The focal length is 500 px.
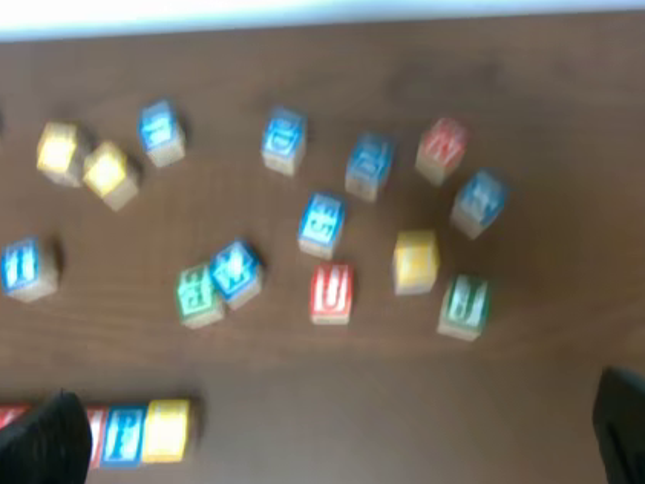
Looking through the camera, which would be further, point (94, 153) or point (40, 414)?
point (94, 153)

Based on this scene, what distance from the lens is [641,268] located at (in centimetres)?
41.4

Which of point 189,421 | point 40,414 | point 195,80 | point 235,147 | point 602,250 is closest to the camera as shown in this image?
point 40,414

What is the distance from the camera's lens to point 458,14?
525 mm

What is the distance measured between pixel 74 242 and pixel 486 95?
0.413 meters

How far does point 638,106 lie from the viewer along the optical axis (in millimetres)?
473

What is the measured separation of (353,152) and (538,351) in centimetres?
23.6

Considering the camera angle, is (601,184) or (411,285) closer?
(411,285)

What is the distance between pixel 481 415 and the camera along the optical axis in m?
0.378

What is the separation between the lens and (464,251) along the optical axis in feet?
1.398

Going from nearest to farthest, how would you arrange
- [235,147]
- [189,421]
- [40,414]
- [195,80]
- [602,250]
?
[40,414] < [189,421] < [602,250] < [235,147] < [195,80]

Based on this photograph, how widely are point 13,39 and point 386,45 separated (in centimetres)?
40.6

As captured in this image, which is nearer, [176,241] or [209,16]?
[176,241]

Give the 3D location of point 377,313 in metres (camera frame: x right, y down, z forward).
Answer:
(0.046, 0.059, 0.411)

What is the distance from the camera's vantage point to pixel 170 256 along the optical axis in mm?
439

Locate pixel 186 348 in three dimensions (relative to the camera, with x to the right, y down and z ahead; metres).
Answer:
(-0.112, 0.088, 0.410)

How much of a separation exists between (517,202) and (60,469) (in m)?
0.426

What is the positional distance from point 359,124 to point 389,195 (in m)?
0.081

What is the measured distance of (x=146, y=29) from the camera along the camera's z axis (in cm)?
53.7

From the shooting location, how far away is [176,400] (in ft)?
1.296

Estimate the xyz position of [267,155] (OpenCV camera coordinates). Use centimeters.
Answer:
(-5.0, -7.8, 45.2)

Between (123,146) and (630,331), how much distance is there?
48.0 centimetres

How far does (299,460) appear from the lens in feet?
1.229
